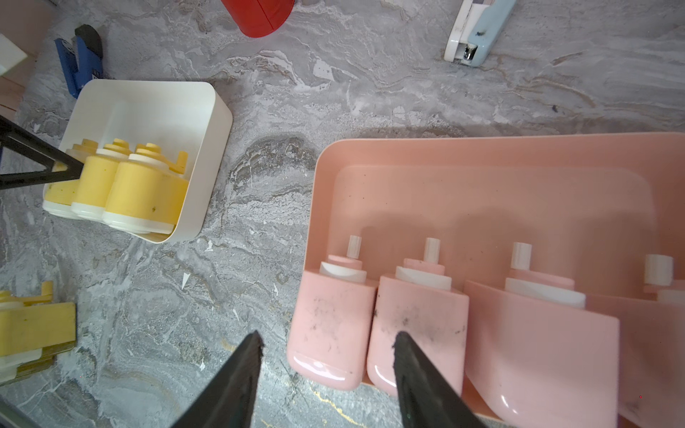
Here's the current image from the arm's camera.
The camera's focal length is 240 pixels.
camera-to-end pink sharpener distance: 15.7 centimeters
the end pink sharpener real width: 5.2 centimeters
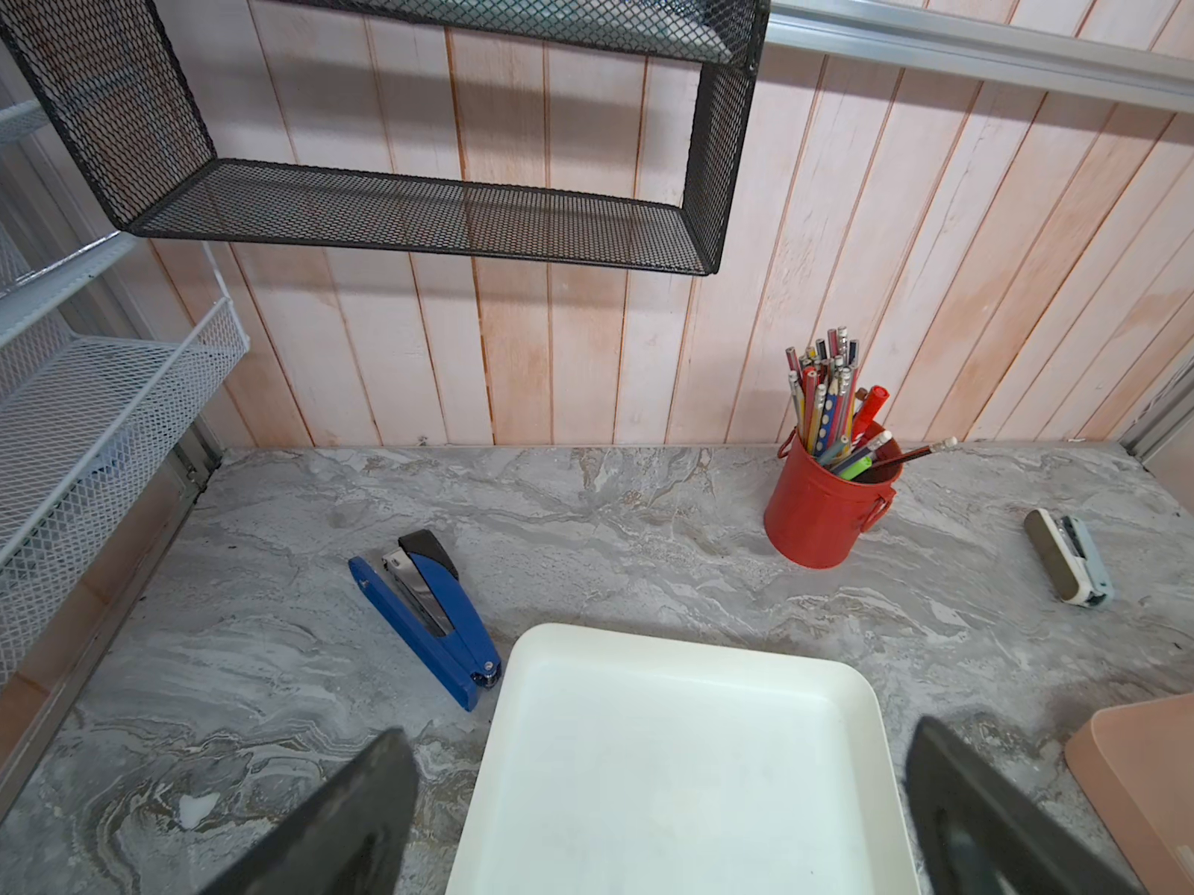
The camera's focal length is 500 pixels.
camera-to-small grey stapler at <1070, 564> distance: 48.9 centimeters
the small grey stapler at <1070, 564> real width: 5.5 centimeters
